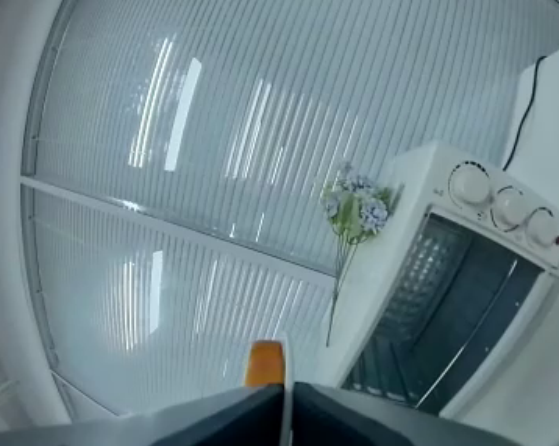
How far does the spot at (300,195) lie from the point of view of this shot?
Measured from the camera, the spot at (300,195) is 0.555 m away.
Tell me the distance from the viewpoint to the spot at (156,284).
In this image, the depth of the spot at (156,284) is roughly 0.664 m.
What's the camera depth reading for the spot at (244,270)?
Measured from the camera, the spot at (244,270) is 0.602 m away.
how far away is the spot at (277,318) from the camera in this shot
The distance from the camera to the spot at (277,318) comes out to 0.603 m.
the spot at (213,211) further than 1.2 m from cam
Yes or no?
no
